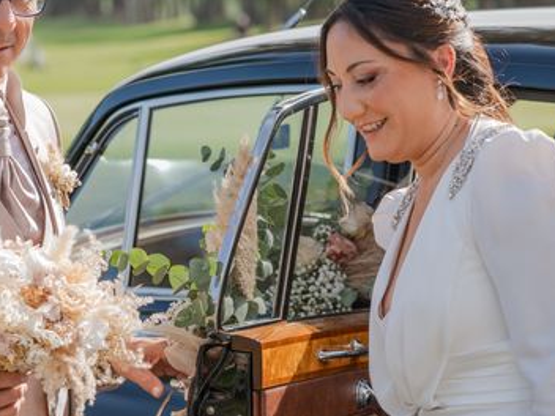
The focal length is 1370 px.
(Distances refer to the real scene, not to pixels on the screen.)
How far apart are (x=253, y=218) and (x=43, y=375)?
2.03 feet

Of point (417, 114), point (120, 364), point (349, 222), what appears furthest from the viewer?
point (349, 222)

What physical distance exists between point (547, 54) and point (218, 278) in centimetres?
85

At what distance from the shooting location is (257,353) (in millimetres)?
2772

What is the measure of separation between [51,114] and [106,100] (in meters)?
0.78

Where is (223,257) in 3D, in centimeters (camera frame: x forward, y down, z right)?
(283, 10, -11)

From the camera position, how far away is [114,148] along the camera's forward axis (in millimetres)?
4001

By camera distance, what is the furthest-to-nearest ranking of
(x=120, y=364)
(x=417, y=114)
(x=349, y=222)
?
(x=349, y=222), (x=120, y=364), (x=417, y=114)

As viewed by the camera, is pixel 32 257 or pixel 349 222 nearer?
pixel 32 257

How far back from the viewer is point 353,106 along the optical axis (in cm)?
240

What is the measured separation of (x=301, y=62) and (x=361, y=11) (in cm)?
106

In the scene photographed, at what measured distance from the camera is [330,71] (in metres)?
2.48

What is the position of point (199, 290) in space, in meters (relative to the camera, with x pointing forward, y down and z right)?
(2.93, 0.18, -0.17)

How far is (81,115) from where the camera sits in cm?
2927

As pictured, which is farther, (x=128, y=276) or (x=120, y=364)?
(x=128, y=276)

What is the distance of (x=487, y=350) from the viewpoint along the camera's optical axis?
227 cm

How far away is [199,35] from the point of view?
78.3 metres

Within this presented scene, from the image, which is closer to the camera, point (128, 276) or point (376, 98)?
point (376, 98)

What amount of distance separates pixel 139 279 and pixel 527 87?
133 centimetres

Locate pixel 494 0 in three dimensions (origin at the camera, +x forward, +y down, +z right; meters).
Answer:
(68.95, -10.32, 10.77)

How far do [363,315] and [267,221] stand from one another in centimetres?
33

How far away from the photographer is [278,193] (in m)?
3.00

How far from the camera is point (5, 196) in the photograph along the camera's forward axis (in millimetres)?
2870
